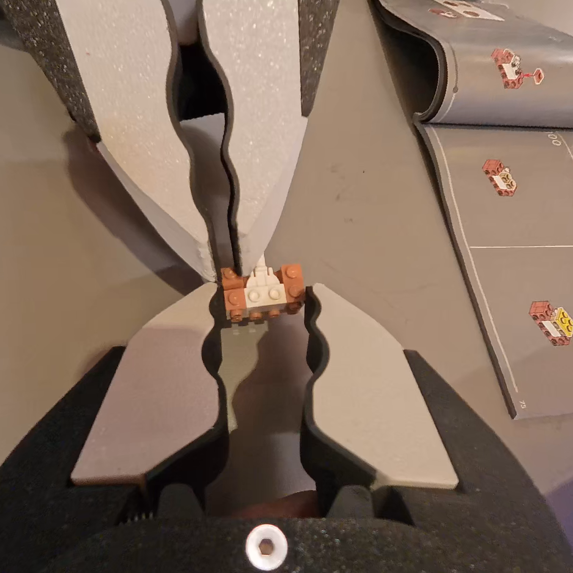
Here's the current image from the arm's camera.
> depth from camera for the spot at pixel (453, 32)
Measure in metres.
0.236 m
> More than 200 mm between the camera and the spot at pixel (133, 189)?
no
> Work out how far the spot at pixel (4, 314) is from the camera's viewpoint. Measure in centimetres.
14.1 cm
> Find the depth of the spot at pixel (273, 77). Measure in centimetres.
10.4 cm
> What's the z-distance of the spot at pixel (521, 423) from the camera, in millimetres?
170 mm
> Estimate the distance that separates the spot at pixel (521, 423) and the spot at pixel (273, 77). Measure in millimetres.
187 mm
